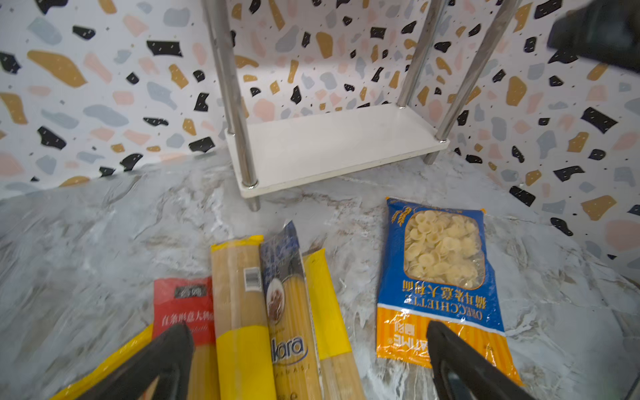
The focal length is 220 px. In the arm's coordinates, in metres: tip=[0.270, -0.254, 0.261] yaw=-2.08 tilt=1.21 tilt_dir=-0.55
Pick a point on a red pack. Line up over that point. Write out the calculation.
Red pack: at (183, 299)
Spot straight below the gripper: below the image
Error right in the image ~ -0.156 m
Error up in the image ~ 0.099 m
Image right, in the arm's axes = (cos(yaw), sin(yaw)) = (cos(-2.08), sin(-2.08)) = (-0.487, -0.873)
Image up, in the arm's axes = (-sin(yaw), cos(yaw)) = (0.873, -0.487)
Move = error right * image right + error up * image up = -0.156 * (-0.487, -0.873) + 0.099 * (0.873, -0.487) = (0.162, 0.088) m
Target = tip + move = (0.270, -0.254) + (0.162, 0.088) = (0.432, -0.166) m
Length of the move = sqrt(0.162**2 + 0.088**2) = 0.184 m
Already lined up (within 0.02 m)? 0.184 >= 0.02, so no
